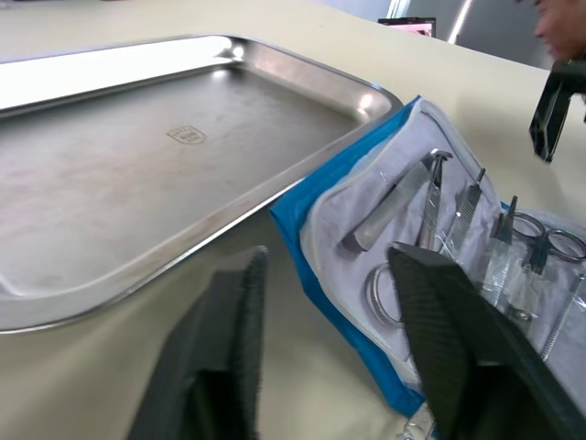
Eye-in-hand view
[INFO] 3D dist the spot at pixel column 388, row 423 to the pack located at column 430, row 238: 8 centimetres
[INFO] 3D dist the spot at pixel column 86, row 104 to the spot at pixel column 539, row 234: 31 centimetres
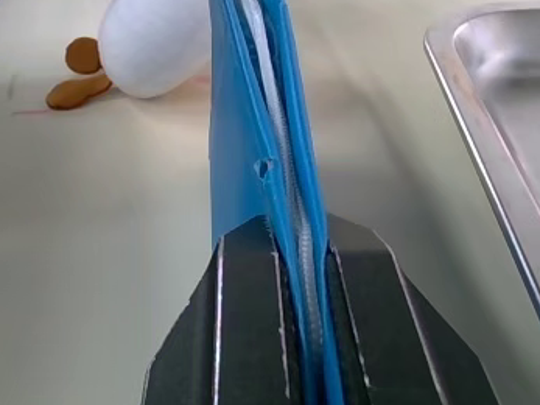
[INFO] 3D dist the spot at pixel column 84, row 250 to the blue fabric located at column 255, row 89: 11 centimetres
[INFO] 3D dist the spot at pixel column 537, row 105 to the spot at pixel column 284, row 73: 18 centimetres
